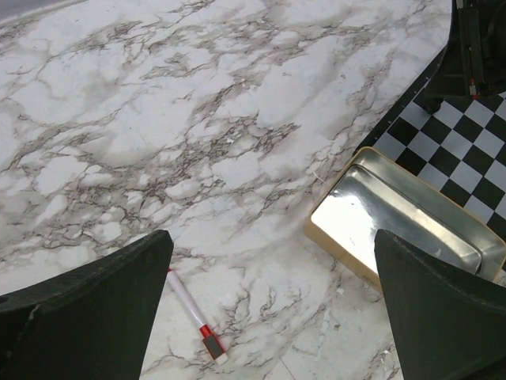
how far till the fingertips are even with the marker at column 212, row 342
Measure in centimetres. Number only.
2.4

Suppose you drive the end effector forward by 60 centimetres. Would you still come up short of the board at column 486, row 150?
no

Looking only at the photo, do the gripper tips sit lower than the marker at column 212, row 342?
no

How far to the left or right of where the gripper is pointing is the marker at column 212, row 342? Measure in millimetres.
68 to the left

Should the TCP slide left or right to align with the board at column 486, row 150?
right

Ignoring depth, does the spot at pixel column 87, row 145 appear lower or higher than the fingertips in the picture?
higher

